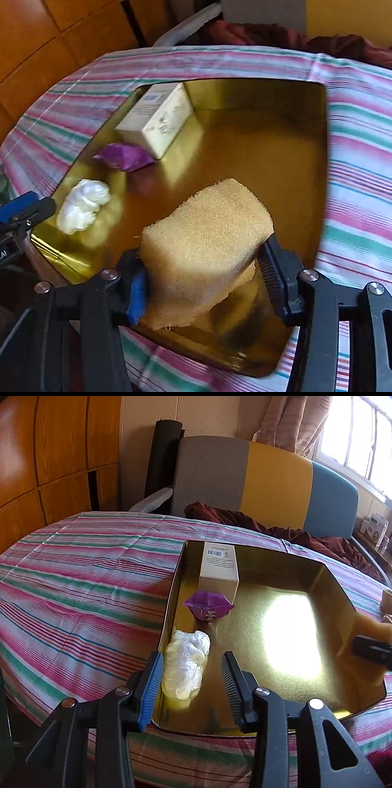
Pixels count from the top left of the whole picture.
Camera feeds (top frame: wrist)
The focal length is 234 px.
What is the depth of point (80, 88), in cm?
57.8
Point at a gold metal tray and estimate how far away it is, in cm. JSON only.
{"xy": [247, 146], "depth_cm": 27.3}
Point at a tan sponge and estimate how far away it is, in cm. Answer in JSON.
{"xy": [209, 245], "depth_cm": 9.5}
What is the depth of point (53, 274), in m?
0.222
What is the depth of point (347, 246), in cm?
16.9
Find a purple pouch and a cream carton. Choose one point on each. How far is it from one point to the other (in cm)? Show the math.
Purple pouch: pixel (126, 158), depth ≈ 26.4 cm
Cream carton: pixel (156, 123), depth ≈ 27.5 cm
Difference in the image plane ≈ 5.5 cm
Depth difference = 27.5 - 26.4 = 1.1 cm
Distance = sqrt(difference in the image plane^2 + depth difference^2) = sqrt(5.5^2 + 1.1^2) = 5.6 cm
